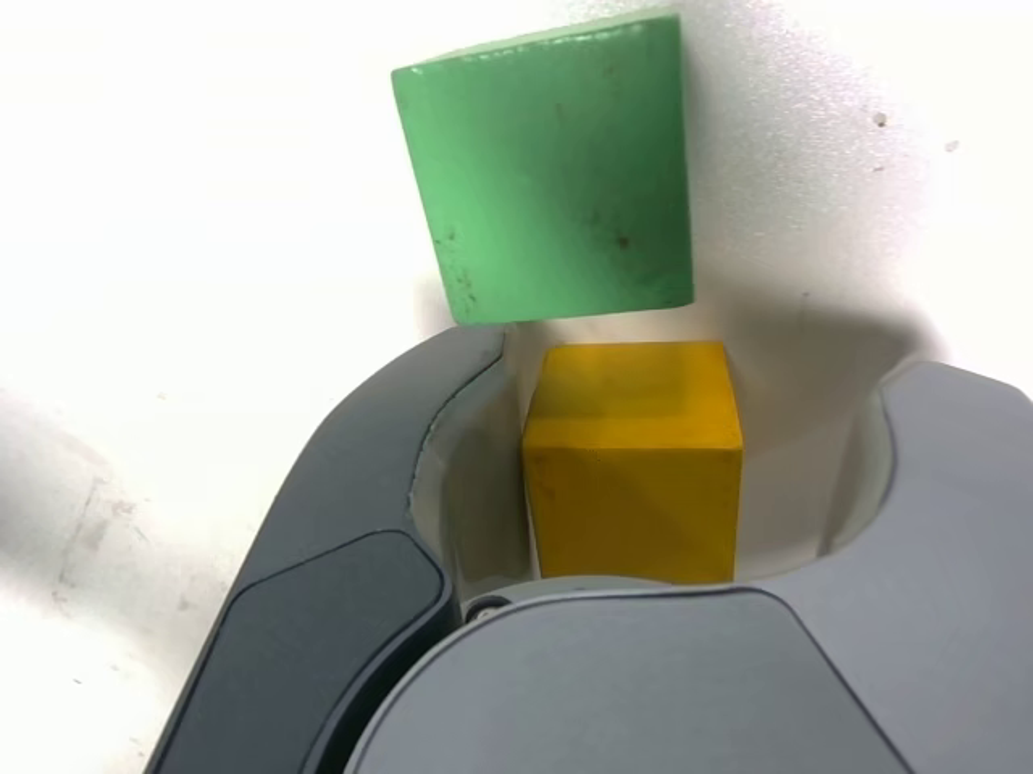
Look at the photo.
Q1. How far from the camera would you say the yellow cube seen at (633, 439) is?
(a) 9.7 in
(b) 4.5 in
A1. b

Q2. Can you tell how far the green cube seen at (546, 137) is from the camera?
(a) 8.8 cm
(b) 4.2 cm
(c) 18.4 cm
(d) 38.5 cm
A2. a

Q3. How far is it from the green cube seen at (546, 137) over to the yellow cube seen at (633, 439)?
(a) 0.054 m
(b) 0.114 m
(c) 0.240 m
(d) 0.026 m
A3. a

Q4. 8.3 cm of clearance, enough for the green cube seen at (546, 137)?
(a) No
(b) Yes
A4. b

